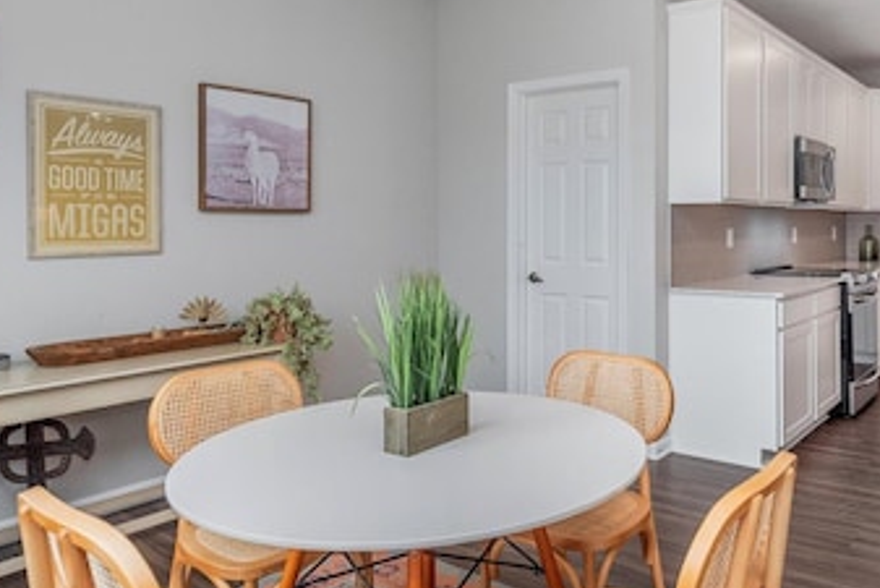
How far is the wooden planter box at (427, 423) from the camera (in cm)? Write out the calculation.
Edge pixels: (383, 434), (470, 417)
Physical size ≈ 20.8 cm
Size in the image = √((470 − 383)² + (434 − 417)²) = 89 px
Focal length ≈ 740 px
Depth = focal length × physical size / size in the image = 740 × 20.8 / 89 = 172.9 cm
